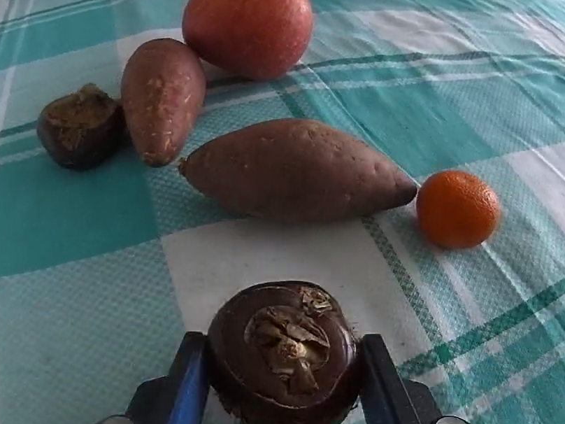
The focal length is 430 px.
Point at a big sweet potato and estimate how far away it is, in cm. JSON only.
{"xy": [291, 170], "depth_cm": 14.8}
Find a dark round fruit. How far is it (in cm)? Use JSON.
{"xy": [284, 371], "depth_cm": 9.9}
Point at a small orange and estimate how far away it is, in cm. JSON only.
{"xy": [459, 208], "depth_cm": 15.3}
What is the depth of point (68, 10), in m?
0.288
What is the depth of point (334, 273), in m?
0.156
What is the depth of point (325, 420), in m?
0.098
